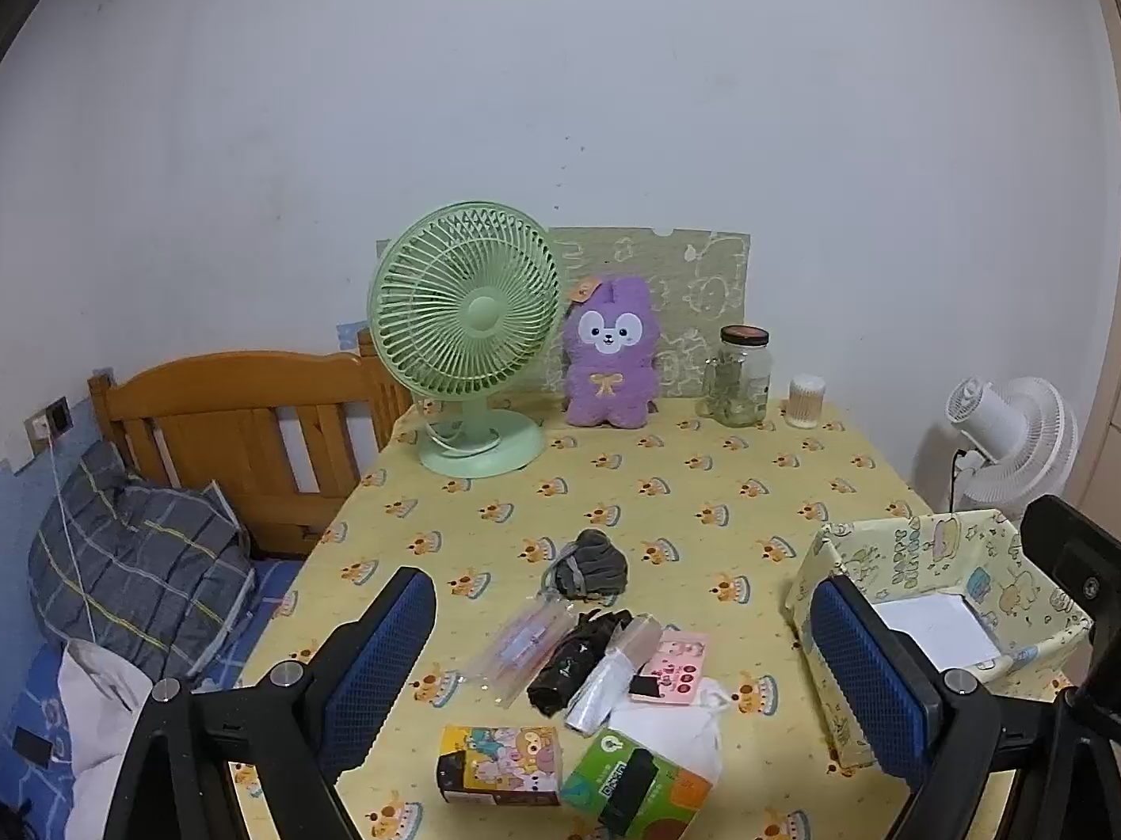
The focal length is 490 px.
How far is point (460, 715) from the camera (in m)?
0.288
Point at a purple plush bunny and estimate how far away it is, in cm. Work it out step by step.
Position in the image: (612, 332)
Opposite edges: (611, 279), (611, 423)
Apparent size = 423 - 279 = 144 px
Physical size ~ 21.6 cm
Distance = focal length * physical size / apparent size = 490 * 21.6 / 144 = 73.5 cm
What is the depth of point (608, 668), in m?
0.292
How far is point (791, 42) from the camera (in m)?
0.552
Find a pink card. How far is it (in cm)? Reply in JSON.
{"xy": [674, 664], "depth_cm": 31.0}
